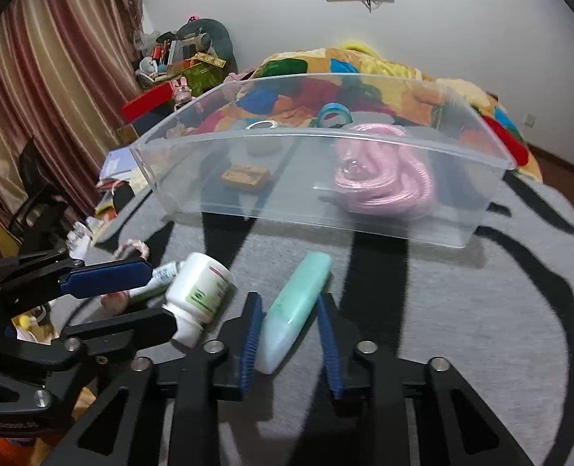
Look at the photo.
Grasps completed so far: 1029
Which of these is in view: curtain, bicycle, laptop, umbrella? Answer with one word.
Curtain
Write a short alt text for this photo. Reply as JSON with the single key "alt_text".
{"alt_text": "A robot gripper reaching towards small objects on a striped cloth, with a clear plastic container behind them."}
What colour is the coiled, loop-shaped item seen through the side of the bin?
The coiled item is pink.
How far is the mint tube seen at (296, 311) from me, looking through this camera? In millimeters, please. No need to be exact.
112 mm
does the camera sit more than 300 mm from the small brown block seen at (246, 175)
no
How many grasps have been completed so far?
So far, 1029 grasps have been completed.
